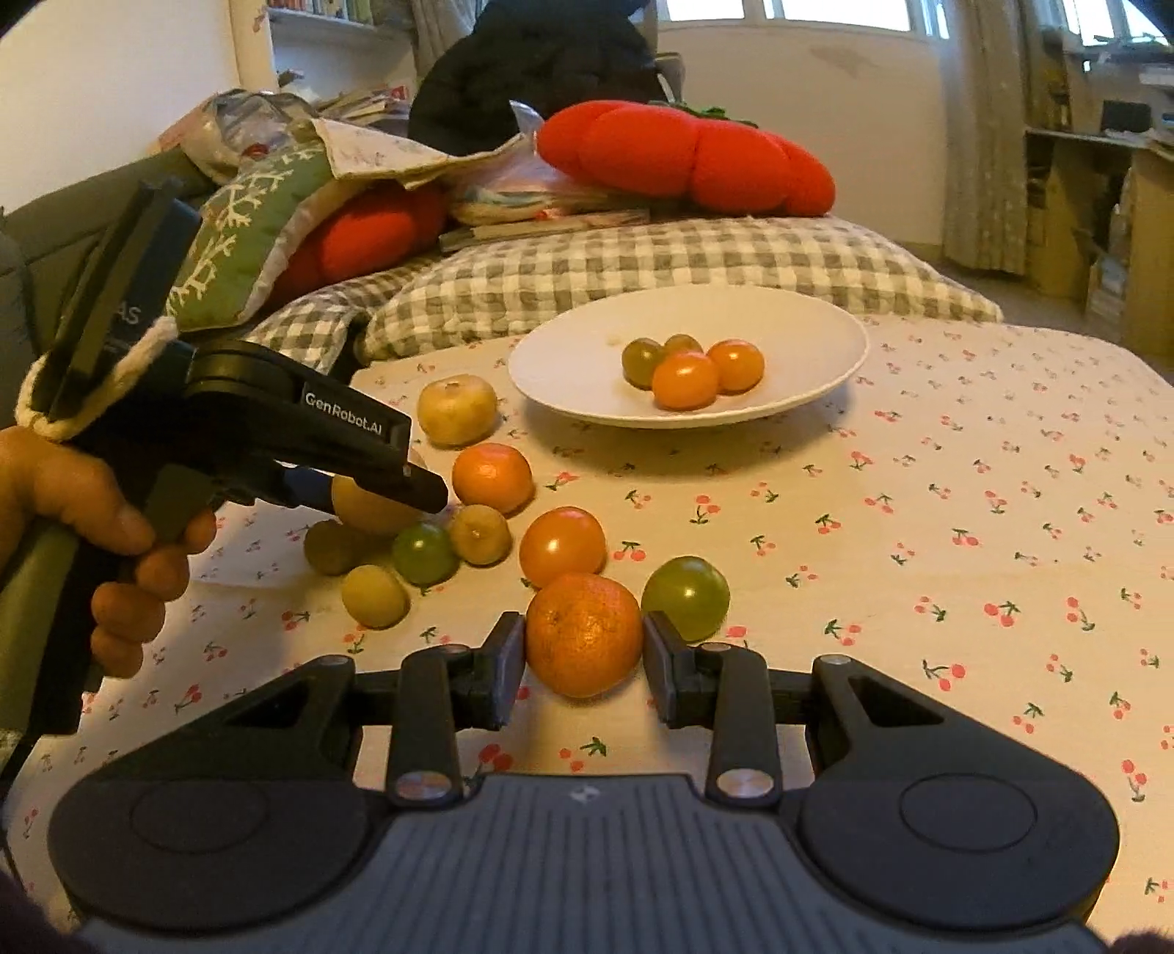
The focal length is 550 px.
<question>Would a small pan to the right move the cherry-print cloth near (963, 521) closer to the edge of the picture?</question>
<answer>no</answer>
<question>Which direction, right or left in the image, do you nudge the orange tomato near (739, 362) to move it nearer the yellow fruit near (454, 409)?</question>
<answer>left</answer>
<question>Reading this photo right to left, which comes first, the orange tomato near (739, 362) or the yellow fruit near (454, 409)?</question>
<answer>the orange tomato</answer>
